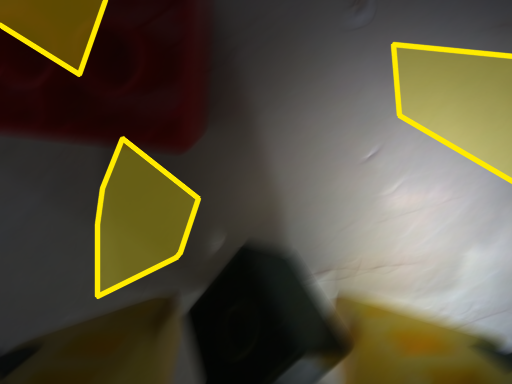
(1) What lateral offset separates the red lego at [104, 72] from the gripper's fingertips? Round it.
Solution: left: 3 centimeters
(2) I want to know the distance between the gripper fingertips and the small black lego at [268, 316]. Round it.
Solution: 2 centimeters
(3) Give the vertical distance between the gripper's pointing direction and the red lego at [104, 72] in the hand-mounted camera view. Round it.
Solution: up: 7 centimeters
